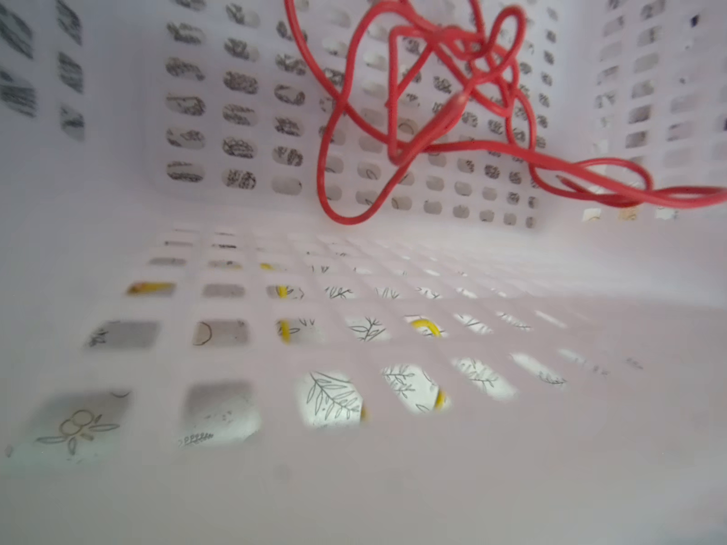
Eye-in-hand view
Prompt: From where this photo was taken, how far away is pixel (129, 112)? Measure in meters. Just the number.
Response: 0.086

Prompt: Relative to the camera, is pixel (358, 144) nearer than pixel (525, 78)? Answer yes or no.
Response: yes

Prompt: Where along the depth axis is pixel (376, 103), counting from the camera? Measure in meters. Just the number.
Response: 0.114

